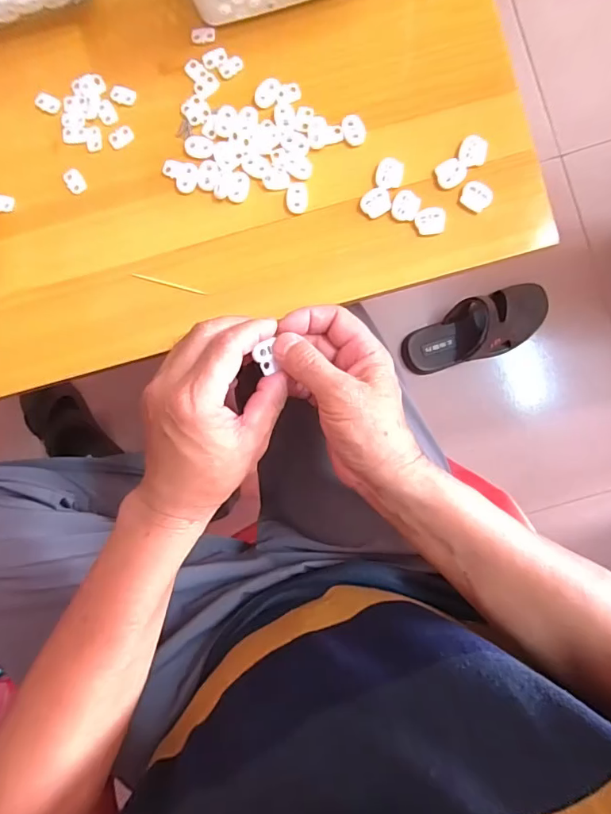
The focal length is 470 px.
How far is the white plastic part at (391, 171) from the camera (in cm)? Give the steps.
Edge pixels: (389, 157), (389, 189)
True size ≈ 2.5 cm
Apparent size = 189 − 157 = 32 px
Depth = focal length × true size ÷ apparent size = 470 × 2.5 ÷ 32 = 36.7 cm
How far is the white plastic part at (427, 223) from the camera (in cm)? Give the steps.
Edge pixels: (413, 221), (446, 221)
True size ≈ 2.5 cm
Apparent size = 446 − 413 = 33 px
Depth = focal length × true size ÷ apparent size = 470 × 2.5 ÷ 33 = 35.6 cm
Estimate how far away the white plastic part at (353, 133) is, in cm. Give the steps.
Edge pixels: (353, 114), (353, 147)
True size ≈ 2.5 cm
Apparent size = 147 − 114 = 33 px
Depth = focal length × true size ÷ apparent size = 470 × 2.5 ÷ 33 = 35.6 cm
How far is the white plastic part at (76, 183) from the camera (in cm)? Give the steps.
Edge pixels: (67, 169), (82, 193)
True size ≈ 2.2 cm
Apparent size = √((82 − 67)² + (193 − 169)²) = 28 px
Depth = focal length × true size ÷ apparent size = 470 × 2.2 ÷ 28 = 36.9 cm
